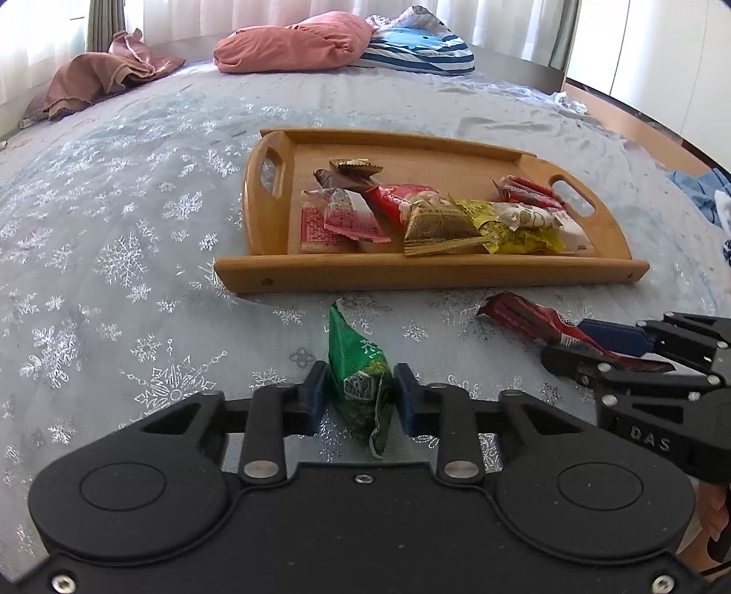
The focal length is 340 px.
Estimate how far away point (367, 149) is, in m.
0.380
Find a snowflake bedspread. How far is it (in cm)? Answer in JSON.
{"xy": [120, 320], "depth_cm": 17.1}
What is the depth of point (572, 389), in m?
0.174
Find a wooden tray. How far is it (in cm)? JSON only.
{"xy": [458, 167], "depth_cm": 37.6}
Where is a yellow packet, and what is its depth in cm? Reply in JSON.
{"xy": [483, 215], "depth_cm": 26.0}
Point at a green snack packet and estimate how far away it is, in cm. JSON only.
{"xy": [359, 366], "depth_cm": 12.8}
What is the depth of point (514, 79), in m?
1.429
